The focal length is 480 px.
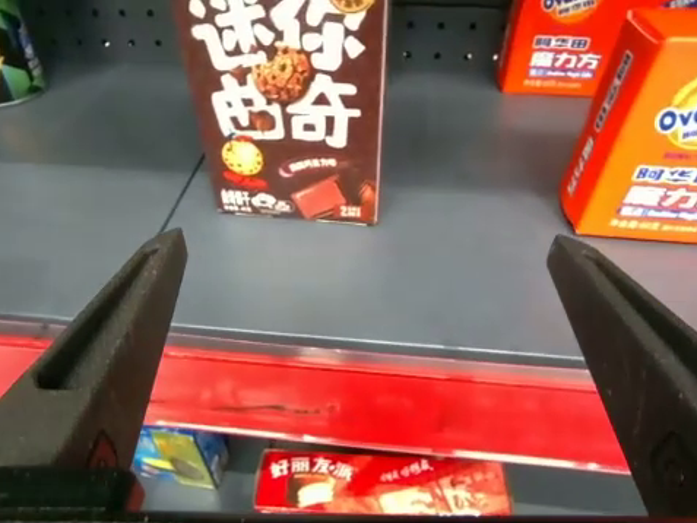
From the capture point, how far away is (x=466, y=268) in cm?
22.8

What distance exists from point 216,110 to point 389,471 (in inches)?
14.61

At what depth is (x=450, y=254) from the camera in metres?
0.235

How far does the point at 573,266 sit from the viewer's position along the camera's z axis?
0.364ft

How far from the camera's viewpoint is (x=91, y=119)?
31.9 centimetres

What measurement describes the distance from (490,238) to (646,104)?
87 millimetres

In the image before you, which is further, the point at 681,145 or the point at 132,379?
the point at 681,145

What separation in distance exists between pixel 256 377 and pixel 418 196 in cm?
13.4

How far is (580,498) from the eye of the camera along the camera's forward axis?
1.668 feet

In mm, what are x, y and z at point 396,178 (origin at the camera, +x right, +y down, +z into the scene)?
(28, -48, 280)

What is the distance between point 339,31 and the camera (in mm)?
189

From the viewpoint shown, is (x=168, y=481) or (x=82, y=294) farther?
(x=168, y=481)

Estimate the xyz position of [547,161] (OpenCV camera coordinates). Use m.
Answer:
(0.122, -0.061, 0.294)

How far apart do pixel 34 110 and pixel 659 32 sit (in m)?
0.370

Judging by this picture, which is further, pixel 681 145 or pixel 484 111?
pixel 484 111

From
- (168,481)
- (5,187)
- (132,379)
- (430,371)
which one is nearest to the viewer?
(132,379)

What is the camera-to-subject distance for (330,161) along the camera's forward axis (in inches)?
8.95

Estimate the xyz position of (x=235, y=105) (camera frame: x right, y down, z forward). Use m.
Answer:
(-0.051, -0.071, 0.217)

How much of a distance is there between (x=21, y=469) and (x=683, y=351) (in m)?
0.105

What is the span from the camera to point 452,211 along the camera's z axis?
0.850 ft

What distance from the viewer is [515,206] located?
0.262m

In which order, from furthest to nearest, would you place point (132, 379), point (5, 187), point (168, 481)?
point (168, 481), point (5, 187), point (132, 379)

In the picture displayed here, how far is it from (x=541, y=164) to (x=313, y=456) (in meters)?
0.339
